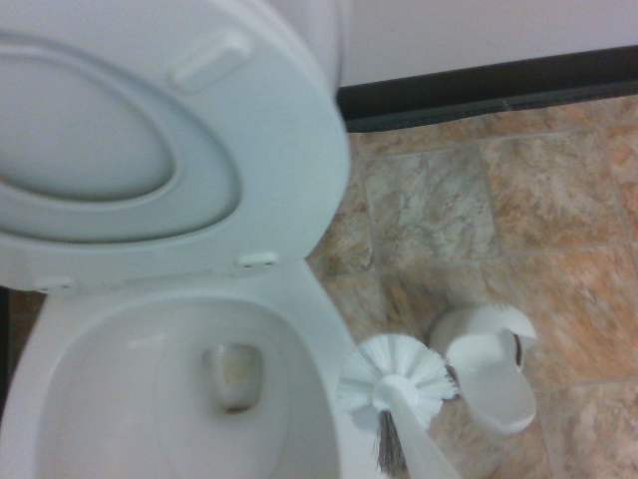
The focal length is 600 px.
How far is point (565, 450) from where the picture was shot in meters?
0.860

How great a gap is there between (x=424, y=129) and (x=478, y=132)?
87 millimetres

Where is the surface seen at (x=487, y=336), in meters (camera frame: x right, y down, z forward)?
(0.215, 0.133, 0.777)

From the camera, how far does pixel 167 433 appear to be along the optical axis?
0.704 meters

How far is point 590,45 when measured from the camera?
0.901m

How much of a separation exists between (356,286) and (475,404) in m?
0.270

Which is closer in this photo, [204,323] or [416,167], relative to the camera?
[204,323]

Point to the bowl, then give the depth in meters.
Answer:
(131, 400), 0.681 meters

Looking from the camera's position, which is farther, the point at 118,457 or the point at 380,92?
the point at 380,92

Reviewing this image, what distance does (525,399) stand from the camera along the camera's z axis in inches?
29.95

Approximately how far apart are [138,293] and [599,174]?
743mm

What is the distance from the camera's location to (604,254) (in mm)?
934

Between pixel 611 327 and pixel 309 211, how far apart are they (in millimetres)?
658

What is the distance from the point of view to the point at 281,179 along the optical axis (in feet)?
1.293

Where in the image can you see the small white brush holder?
[488, 364]

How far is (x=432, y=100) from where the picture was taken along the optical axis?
0.981 m

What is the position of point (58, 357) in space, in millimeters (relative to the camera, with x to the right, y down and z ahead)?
(-245, 117, 573)

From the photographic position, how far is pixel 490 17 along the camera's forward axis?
805 mm
